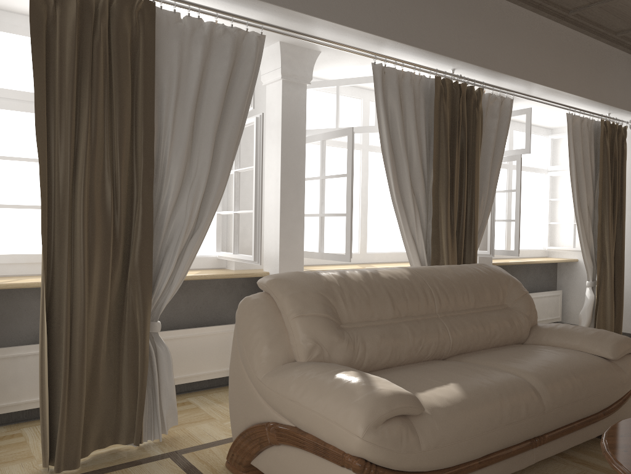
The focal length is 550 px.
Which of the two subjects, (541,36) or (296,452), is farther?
(541,36)

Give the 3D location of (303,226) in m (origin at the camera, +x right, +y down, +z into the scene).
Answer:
(-0.08, -0.07, 3.74)

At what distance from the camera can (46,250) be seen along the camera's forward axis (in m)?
2.42

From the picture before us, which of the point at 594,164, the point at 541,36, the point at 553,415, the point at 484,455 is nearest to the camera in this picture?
the point at 484,455

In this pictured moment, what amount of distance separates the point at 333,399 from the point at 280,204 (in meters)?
1.89

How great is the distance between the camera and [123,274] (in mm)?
2697

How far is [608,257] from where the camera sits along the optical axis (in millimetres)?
5278

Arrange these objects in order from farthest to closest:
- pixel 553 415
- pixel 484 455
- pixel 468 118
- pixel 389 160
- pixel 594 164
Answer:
pixel 594 164 → pixel 468 118 → pixel 389 160 → pixel 553 415 → pixel 484 455

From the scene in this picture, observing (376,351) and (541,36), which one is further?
(541,36)

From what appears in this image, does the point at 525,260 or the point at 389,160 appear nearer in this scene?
the point at 389,160

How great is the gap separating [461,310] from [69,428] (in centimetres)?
203

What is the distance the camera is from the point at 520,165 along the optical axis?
16.0ft

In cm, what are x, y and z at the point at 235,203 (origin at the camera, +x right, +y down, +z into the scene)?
(-52, -22, 357)

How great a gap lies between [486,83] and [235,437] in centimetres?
317

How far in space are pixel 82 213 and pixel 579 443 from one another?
8.50ft

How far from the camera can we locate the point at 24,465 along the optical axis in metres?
2.51

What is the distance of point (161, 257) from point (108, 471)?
3.39 ft

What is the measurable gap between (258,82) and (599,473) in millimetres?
3121

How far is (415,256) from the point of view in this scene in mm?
3887

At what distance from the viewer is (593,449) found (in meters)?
2.80

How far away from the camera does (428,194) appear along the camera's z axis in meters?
4.02

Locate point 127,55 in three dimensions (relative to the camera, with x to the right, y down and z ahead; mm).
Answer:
(-891, -856, 2585)

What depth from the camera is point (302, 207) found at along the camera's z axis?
147 inches
